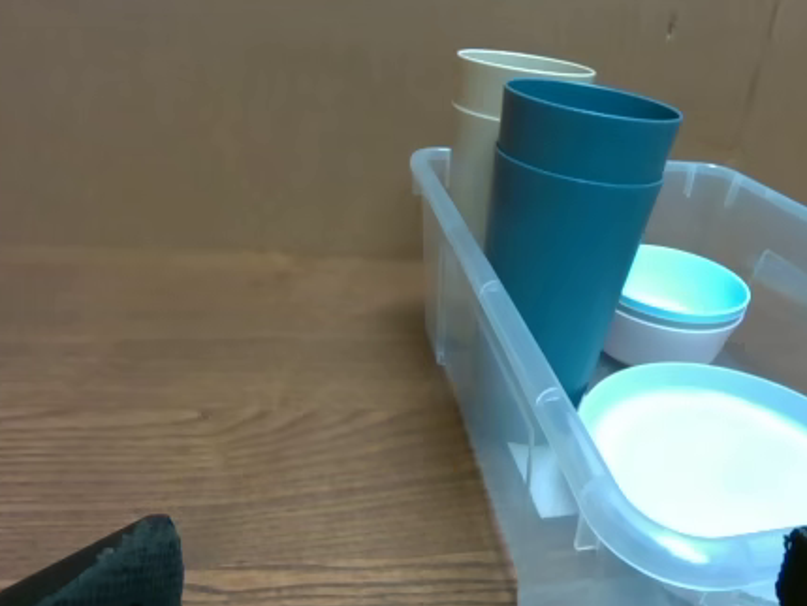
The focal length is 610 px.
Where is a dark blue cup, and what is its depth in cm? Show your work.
Pixel: (589, 132)
Edges: (504, 115), (668, 148)
Size in pixels = sqrt((668 - 504)^2 + (148 - 115)^2) = 167 px
Actual size ≈ 7.9 cm
Depth = focal length * actual size / size in pixels = 610 * 7.9 / 167 = 28.9 cm
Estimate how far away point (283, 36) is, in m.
0.499
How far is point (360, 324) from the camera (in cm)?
48.9
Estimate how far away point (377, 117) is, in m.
0.543
